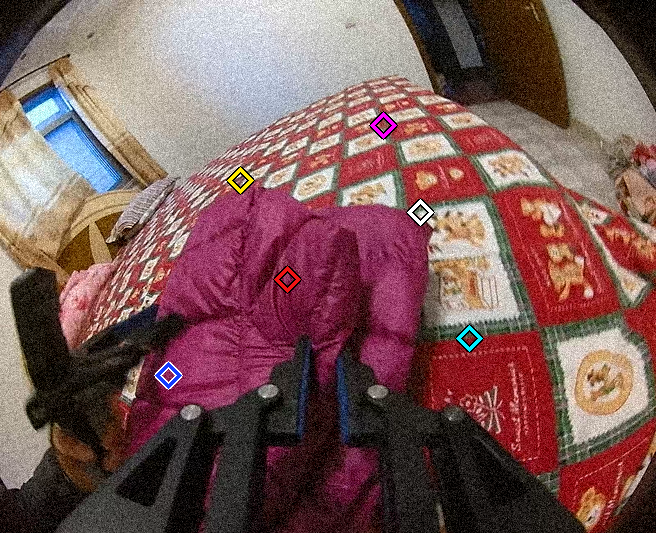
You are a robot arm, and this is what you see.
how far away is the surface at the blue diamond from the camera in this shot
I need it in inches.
5.2 in
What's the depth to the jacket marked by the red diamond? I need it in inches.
4.9 in
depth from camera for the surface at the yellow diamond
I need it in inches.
24.2 in
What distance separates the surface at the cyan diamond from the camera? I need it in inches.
5.7 in
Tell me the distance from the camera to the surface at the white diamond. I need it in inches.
9.4 in
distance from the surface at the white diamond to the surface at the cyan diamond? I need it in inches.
5.6 in
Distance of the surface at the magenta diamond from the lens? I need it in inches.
16.8 in
